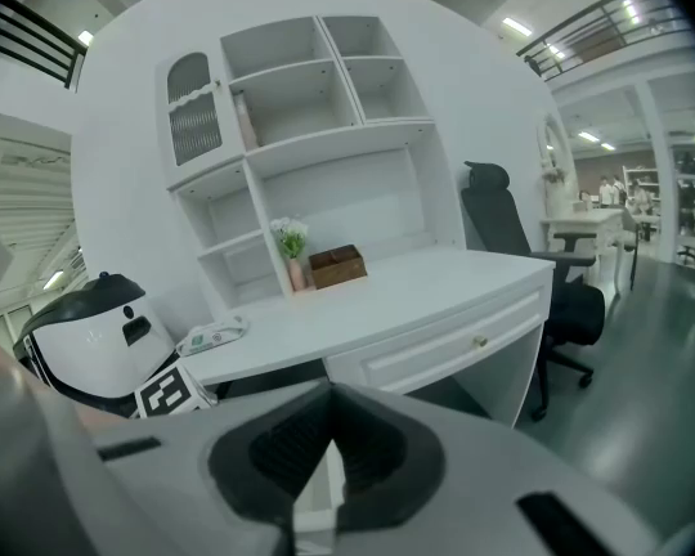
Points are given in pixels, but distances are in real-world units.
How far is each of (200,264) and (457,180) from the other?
1209mm

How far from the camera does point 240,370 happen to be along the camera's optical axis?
0.936 feet

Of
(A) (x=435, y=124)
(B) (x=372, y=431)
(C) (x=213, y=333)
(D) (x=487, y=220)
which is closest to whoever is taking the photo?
(B) (x=372, y=431)

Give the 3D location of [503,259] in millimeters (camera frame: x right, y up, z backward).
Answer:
(456, 60, -485)

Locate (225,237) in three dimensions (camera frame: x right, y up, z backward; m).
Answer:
(-0.528, 0.183, -0.760)

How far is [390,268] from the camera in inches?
27.49

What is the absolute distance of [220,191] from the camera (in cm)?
66.6

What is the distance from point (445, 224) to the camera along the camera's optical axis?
0.775 m

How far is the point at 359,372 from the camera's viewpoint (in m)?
0.319

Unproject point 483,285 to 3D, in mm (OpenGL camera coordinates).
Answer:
(288, -12, -368)

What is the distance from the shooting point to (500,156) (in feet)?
2.994

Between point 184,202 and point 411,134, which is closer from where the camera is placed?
point 184,202

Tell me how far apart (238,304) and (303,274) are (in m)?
0.323

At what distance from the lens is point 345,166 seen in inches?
31.65

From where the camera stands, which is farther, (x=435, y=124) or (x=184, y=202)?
(x=435, y=124)

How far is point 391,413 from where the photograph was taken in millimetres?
68

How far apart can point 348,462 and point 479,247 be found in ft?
3.389

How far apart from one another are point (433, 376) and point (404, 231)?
70.6 cm

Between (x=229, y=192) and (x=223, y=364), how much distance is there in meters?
0.716

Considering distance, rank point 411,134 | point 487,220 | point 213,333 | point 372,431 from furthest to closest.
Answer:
point 487,220 → point 411,134 → point 213,333 → point 372,431

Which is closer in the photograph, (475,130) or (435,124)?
(435,124)

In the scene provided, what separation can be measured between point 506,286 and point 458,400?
2.657 ft

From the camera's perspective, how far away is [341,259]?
72.0cm
